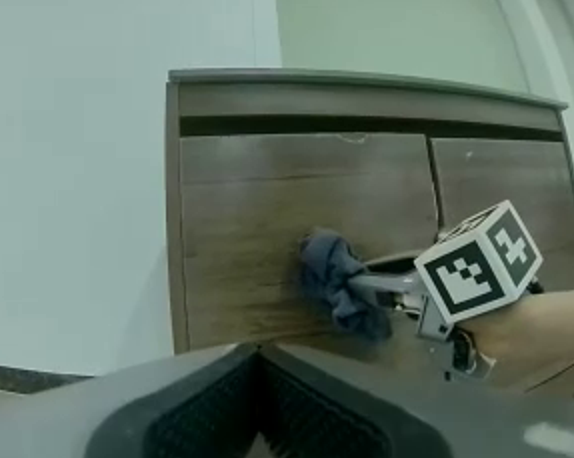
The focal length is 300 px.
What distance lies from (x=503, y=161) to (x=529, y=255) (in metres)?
0.312

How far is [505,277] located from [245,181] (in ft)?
0.938

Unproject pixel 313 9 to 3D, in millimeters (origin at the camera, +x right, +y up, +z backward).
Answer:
(148, 1037, -1221)

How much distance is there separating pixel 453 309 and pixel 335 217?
18.8 centimetres

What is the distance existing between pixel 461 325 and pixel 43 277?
3.419ft

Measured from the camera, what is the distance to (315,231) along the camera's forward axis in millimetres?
381

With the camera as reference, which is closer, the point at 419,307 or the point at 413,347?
the point at 419,307

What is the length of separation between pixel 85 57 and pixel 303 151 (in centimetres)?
96.3

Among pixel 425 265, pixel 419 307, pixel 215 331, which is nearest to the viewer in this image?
pixel 425 265

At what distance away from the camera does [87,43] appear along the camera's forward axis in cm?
80.5

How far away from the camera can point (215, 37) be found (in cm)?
90.6

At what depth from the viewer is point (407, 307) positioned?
30.1cm

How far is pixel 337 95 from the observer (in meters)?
0.396

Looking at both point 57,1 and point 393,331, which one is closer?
point 393,331

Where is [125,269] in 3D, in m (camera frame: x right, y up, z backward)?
(-0.479, -0.128, -0.822)

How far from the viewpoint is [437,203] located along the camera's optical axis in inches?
16.87

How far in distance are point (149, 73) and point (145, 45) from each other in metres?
0.120

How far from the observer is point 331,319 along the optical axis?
0.384m

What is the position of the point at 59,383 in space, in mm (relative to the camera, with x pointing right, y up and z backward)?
(-704, -514, -757)

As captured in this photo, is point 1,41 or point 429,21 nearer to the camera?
point 1,41

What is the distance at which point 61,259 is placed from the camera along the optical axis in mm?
778

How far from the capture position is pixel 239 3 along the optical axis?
0.930m

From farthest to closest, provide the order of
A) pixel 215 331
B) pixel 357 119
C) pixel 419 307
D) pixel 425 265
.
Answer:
pixel 357 119
pixel 215 331
pixel 419 307
pixel 425 265
